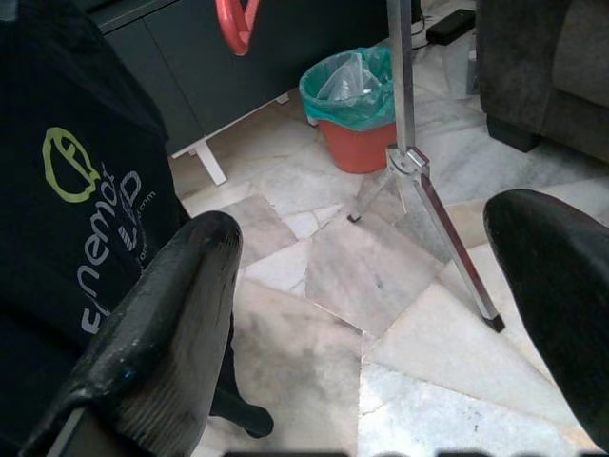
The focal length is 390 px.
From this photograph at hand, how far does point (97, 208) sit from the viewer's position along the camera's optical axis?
0.300 m

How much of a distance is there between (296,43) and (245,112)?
0.225 m

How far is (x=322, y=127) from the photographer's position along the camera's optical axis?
3.366ft

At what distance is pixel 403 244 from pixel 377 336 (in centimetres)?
23.9

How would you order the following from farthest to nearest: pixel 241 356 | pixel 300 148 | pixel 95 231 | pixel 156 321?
pixel 300 148, pixel 241 356, pixel 95 231, pixel 156 321

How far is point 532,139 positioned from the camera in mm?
964

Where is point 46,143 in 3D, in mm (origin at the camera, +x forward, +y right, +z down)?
(260, -177, -54)

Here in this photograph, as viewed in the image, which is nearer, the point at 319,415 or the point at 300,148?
the point at 319,415

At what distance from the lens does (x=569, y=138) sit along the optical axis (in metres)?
0.861

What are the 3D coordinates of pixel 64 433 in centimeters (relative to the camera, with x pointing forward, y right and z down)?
(5.4, -3.4, 3.0)

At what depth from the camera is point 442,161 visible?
1.059m

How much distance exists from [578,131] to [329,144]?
576mm

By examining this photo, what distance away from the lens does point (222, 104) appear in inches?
39.68

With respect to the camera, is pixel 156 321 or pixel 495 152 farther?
pixel 495 152

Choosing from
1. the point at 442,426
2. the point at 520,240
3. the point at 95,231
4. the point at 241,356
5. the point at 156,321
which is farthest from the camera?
the point at 241,356

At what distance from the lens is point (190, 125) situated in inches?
39.44

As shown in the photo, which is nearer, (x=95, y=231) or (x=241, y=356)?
(x=95, y=231)

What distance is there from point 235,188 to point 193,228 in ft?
3.803

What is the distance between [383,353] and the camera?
2.466ft

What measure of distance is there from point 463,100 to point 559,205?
1277 millimetres

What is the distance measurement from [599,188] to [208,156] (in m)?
1.020

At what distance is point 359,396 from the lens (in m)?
0.710

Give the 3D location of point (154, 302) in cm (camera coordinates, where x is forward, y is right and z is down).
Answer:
(6.4, -2.5, 1.3)
